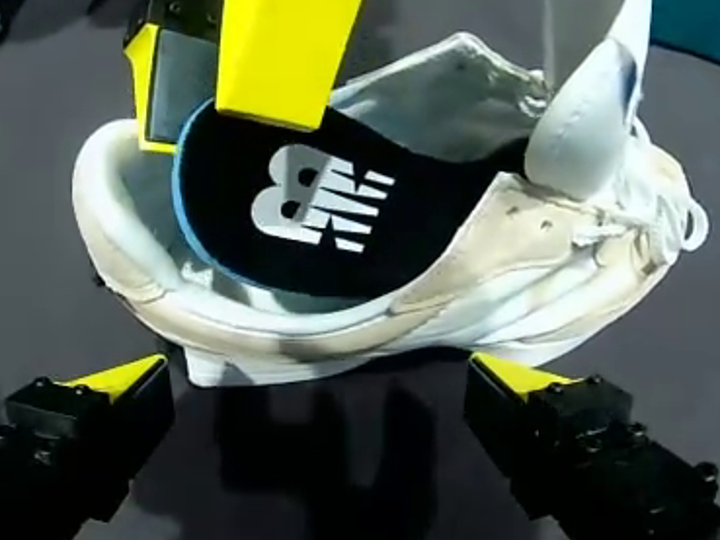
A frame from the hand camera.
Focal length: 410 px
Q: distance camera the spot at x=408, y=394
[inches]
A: Around 7.4 inches
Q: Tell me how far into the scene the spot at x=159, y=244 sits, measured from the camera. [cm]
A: Around 9.6 centimetres
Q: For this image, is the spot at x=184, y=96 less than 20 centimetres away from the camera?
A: Yes
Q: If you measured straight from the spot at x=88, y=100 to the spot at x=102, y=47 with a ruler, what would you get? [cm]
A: Around 5.9 centimetres
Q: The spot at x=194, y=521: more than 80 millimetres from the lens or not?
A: Yes
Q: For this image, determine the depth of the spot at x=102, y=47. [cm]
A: Around 24.2 centimetres
